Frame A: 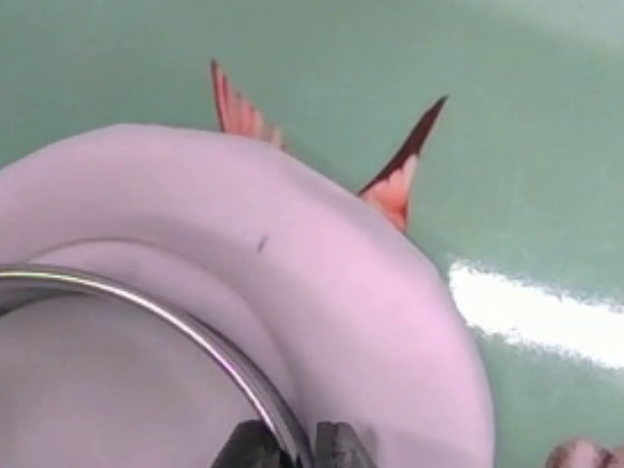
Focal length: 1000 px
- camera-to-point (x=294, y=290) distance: 158 millimeters
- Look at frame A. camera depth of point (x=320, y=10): 170 millimeters
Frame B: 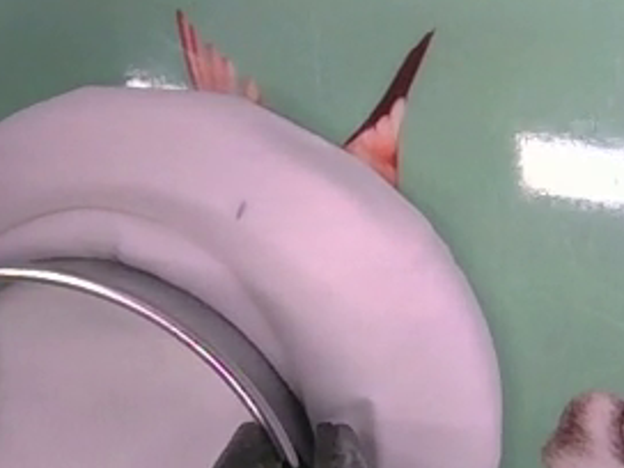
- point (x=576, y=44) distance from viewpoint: 152 millimeters
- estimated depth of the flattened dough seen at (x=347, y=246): 150 millimeters
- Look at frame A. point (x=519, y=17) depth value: 168 millimeters
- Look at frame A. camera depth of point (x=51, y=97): 172 millimeters
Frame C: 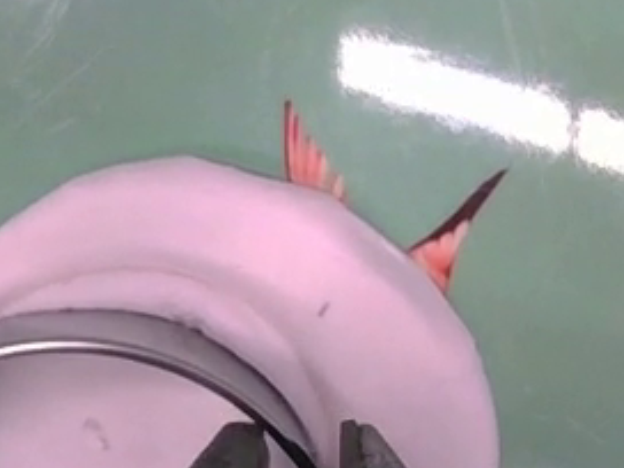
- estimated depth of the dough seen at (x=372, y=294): 171 millimeters
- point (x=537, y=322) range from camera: 180 millimeters
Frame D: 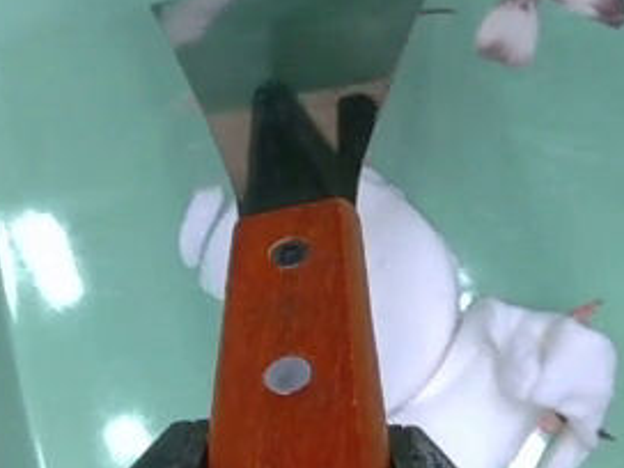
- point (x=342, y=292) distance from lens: 147 millimeters
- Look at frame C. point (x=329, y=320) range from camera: 170 millimeters
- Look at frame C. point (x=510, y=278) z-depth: 178 millimeters
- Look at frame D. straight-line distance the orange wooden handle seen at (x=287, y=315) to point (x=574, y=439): 159 millimeters
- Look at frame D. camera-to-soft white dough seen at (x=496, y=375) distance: 268 millimeters
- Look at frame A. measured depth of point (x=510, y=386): 165 millimeters
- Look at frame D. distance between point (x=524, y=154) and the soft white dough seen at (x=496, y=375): 65 millimeters
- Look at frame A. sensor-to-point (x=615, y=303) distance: 165 millimeters
